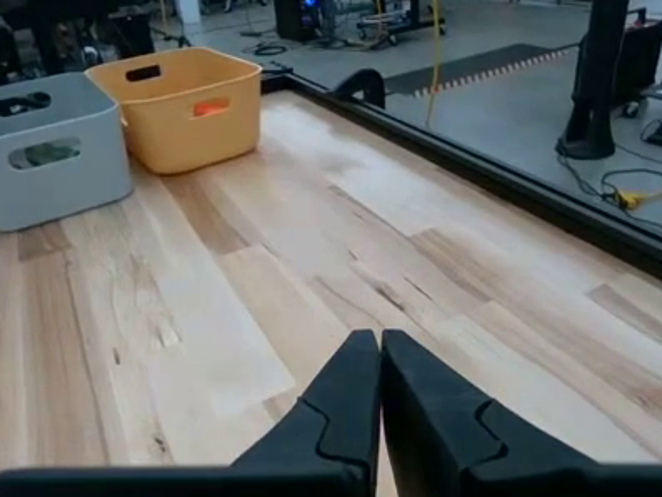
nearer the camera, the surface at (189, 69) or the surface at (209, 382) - the surface at (209, 382)
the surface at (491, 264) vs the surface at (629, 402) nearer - the surface at (629, 402)
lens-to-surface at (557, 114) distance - 314.8 centimeters
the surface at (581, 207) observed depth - 38.0 centimeters
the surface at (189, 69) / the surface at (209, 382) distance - 49.1 centimeters
